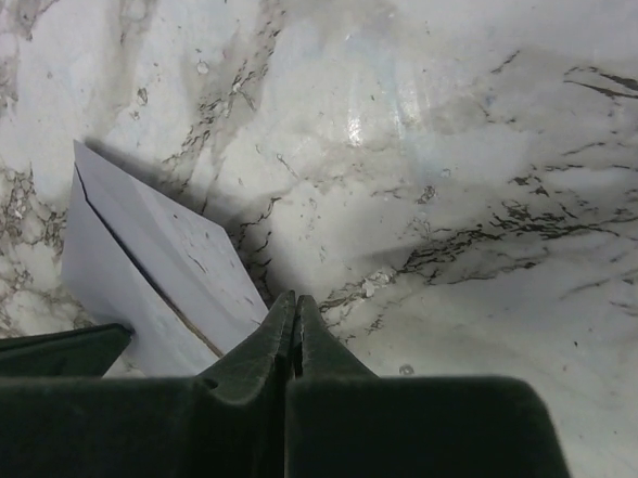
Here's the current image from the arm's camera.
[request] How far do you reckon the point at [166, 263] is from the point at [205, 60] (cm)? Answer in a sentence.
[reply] The vector from the point at [166, 263] to the point at [205, 60] has a length of 10.9 cm.
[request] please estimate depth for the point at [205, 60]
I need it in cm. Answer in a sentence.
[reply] From the lens, the point at [205, 60] is about 16.9 cm away.
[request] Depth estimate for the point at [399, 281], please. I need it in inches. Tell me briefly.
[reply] The point at [399, 281] sits 6.2 in from the camera.
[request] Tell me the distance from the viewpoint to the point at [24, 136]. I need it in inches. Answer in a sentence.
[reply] Seen from the camera, the point at [24, 136] lies at a depth of 10.4 in.
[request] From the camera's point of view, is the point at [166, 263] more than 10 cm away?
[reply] Yep
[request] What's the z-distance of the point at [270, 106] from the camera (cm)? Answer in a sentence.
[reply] The z-distance from the camera to the point at [270, 106] is 16.0 cm.
